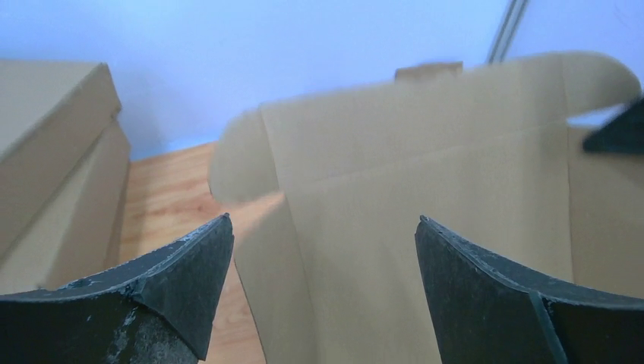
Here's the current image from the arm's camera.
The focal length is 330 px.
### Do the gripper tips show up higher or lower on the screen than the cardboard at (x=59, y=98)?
In the image, the gripper tips appear lower than the cardboard at (x=59, y=98).

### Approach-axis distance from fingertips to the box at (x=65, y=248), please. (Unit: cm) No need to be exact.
Approximately 5 cm.

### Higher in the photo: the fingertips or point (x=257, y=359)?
The fingertips are higher in the photo.

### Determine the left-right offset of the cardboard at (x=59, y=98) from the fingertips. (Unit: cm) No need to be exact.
27 cm left or so.

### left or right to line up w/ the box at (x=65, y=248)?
I'm going with left.

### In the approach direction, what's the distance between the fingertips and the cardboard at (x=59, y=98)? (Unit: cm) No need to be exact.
19 cm more.

